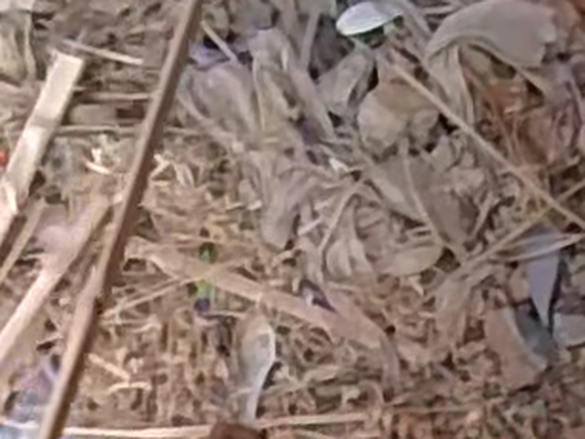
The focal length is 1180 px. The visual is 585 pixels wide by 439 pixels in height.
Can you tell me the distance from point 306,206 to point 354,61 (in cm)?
13.0

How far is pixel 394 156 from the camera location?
0.924 metres

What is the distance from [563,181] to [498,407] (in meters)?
0.204

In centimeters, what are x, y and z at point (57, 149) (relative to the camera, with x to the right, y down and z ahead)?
(-18.1, -5.5, 93.5)

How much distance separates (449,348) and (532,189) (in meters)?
0.136

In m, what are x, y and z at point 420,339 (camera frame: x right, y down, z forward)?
(0.096, 0.089, 0.871)

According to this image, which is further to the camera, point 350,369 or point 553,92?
point 553,92

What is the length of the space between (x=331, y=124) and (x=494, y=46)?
15.3 centimetres

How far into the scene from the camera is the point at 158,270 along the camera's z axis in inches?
35.54

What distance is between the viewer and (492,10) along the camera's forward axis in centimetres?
95.3

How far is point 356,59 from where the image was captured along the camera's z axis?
95.3cm

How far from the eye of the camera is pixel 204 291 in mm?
894

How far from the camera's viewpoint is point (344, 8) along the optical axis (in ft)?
3.228

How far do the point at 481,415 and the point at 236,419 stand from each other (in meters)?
0.176

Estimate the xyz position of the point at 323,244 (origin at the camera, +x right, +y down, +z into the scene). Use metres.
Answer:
(0.024, 0.019, 0.895)

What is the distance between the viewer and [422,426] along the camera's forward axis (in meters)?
0.837

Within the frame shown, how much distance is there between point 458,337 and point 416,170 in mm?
137

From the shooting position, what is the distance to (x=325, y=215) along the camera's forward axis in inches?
35.58

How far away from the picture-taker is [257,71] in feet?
3.179
